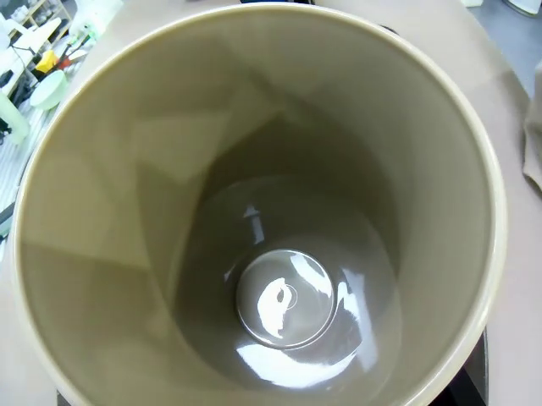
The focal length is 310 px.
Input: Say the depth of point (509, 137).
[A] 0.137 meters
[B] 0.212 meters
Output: B
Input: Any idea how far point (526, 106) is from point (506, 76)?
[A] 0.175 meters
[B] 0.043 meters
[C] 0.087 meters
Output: B
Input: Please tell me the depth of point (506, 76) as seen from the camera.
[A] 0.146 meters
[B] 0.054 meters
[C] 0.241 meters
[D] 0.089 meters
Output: C
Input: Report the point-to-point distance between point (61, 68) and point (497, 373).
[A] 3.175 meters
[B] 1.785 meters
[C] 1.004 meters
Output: C
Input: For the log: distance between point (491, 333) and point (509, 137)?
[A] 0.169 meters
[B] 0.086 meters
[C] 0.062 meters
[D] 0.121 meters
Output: A
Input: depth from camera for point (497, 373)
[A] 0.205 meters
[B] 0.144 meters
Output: B
